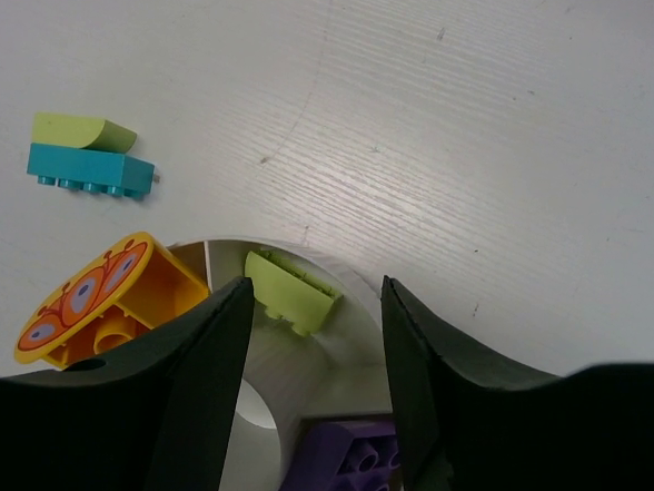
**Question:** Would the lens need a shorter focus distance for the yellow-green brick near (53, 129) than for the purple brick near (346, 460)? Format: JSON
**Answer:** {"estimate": "no"}

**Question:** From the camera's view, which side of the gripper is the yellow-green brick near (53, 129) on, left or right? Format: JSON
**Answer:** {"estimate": "left"}

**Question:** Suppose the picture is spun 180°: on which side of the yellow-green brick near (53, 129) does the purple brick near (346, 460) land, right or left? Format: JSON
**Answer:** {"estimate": "left"}

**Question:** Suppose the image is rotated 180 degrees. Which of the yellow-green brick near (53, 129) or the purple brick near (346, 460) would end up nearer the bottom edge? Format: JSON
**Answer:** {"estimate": "the yellow-green brick"}

